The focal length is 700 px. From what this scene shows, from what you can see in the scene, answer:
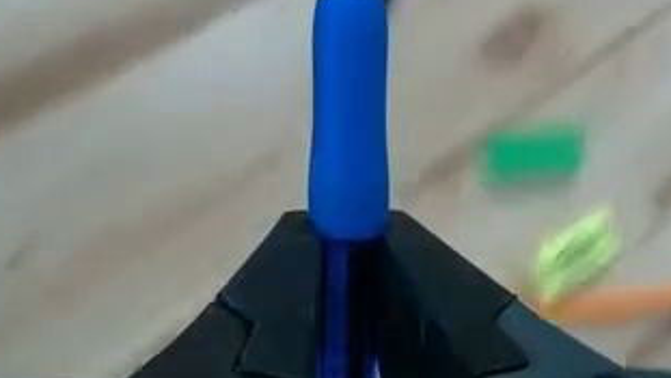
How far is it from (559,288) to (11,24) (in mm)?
247

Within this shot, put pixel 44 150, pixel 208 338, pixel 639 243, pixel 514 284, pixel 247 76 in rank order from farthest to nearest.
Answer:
1. pixel 639 243
2. pixel 514 284
3. pixel 247 76
4. pixel 44 150
5. pixel 208 338

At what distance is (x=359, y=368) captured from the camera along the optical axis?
91 mm

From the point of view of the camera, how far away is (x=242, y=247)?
25.8 centimetres

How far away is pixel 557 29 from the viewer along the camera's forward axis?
0.309 meters

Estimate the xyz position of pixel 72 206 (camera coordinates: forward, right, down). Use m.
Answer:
(0.231, -0.089, 0.006)

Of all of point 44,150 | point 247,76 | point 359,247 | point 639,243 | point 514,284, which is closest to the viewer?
point 359,247

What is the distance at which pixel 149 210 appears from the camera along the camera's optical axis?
24.2cm

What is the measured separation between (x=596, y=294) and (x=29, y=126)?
9.95 inches

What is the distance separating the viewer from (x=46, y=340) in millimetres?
233

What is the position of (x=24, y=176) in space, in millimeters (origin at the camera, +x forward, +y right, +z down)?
(223, -102, -4)

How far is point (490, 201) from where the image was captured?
30.2 centimetres

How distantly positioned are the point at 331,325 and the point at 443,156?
206 millimetres

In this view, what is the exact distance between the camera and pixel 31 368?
9.14 inches

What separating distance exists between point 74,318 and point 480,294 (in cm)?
19.0

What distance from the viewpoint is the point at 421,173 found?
0.287m

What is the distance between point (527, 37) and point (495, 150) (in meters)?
0.051

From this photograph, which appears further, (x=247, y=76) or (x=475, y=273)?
(x=247, y=76)

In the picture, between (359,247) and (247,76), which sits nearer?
(359,247)

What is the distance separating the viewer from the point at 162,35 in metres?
0.238

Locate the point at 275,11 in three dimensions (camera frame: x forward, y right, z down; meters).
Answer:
(0.254, -0.023, -0.066)

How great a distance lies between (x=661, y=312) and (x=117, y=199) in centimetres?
26.1

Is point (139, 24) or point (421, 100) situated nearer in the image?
point (139, 24)
